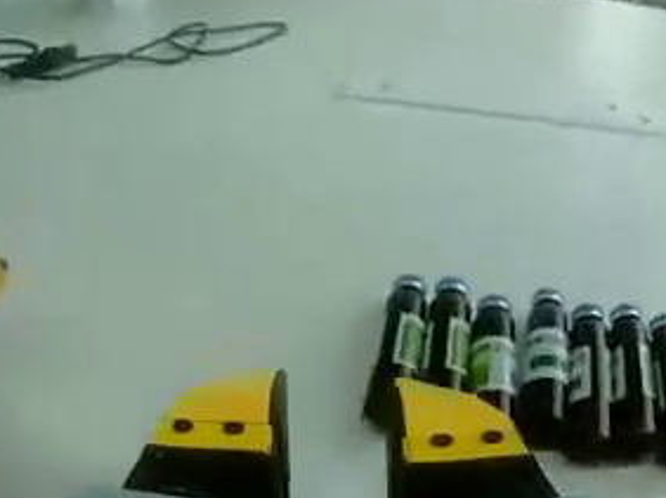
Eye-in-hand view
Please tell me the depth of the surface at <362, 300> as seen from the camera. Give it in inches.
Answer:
9.0 inches
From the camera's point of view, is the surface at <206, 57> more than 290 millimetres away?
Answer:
Yes
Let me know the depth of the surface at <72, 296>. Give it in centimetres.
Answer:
22.7 centimetres
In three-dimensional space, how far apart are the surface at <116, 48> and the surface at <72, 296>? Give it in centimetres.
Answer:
41.2 centimetres
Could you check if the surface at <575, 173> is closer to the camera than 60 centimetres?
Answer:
Yes
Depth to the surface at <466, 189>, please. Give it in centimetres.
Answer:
29.8 centimetres
